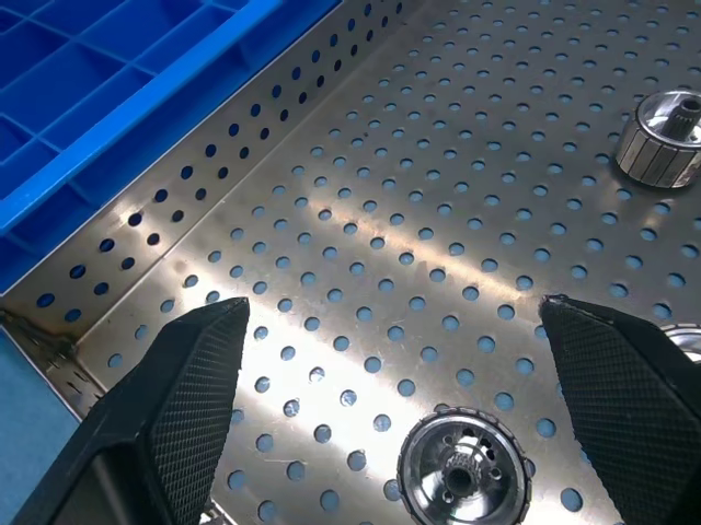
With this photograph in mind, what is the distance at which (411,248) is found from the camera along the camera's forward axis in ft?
0.696

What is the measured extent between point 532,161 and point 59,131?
24.7 cm

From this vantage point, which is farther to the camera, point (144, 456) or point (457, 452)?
point (457, 452)

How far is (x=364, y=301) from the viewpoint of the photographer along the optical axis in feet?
0.658

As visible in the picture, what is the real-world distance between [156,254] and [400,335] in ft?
0.428

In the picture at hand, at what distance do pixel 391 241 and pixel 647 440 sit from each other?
0.513 feet

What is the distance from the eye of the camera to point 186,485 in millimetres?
66

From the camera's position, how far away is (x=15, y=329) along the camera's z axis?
0.556 ft

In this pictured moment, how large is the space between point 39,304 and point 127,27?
7.46 inches

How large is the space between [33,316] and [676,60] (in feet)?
1.189

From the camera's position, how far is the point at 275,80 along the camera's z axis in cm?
23.0

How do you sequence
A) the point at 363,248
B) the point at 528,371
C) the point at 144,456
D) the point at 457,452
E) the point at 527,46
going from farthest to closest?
the point at 527,46
the point at 363,248
the point at 528,371
the point at 457,452
the point at 144,456

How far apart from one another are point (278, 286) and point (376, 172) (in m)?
0.084

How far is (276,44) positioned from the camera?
0.239 meters

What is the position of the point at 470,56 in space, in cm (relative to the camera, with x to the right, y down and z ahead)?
(8.2, -13.3, 27.9)

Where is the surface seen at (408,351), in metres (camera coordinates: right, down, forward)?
(0.027, 0.039, 0.186)

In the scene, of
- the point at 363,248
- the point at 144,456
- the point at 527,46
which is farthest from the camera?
the point at 527,46

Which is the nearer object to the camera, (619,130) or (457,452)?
(457,452)

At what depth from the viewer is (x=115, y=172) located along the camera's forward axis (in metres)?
0.191

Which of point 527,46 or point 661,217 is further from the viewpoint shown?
point 527,46

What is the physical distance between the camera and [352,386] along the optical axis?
0.595 ft

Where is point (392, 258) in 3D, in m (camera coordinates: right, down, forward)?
(0.023, -0.001, 0.210)

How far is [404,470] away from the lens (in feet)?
0.455
